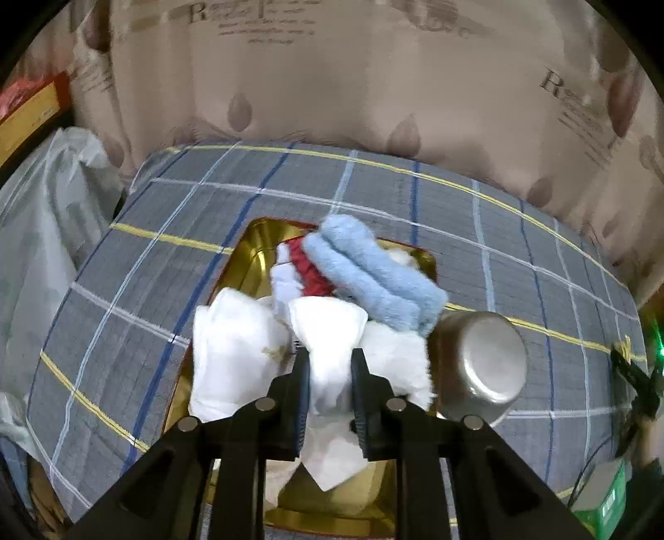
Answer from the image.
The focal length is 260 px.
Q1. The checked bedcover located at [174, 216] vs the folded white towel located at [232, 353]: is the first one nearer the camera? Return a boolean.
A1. False

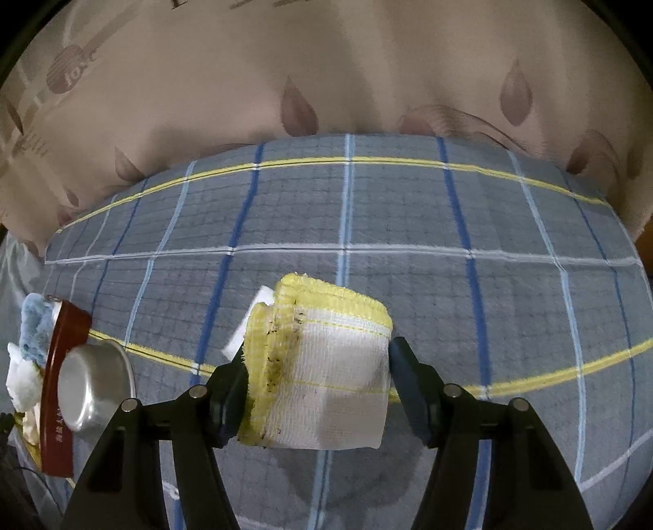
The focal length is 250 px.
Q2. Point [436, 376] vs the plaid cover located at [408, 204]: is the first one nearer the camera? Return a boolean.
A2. True

